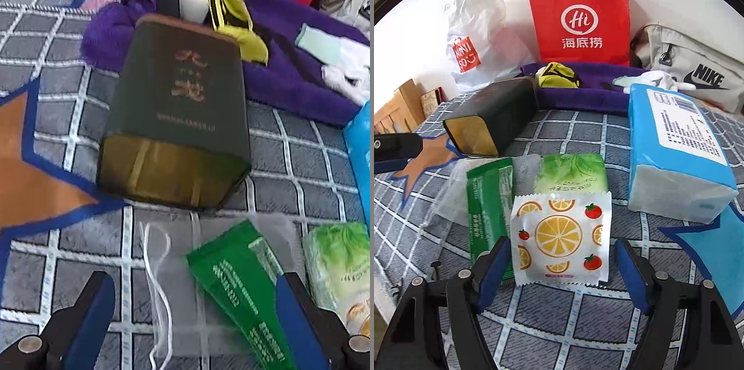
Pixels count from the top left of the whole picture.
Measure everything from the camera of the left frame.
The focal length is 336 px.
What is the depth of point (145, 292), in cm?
18.0
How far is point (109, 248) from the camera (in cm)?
18.8
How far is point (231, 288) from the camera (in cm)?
18.9
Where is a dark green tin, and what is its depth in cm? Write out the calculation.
Position in the image: (179, 120)
Opposite edges: (113, 98), (248, 132)
Span in pixels = √((248 - 113)² + (132 - 98)²) = 139 px
True span ≈ 7.5 cm
Distance = focal length × true span / span in pixels = 336 × 7.5 / 139 = 18.1 cm
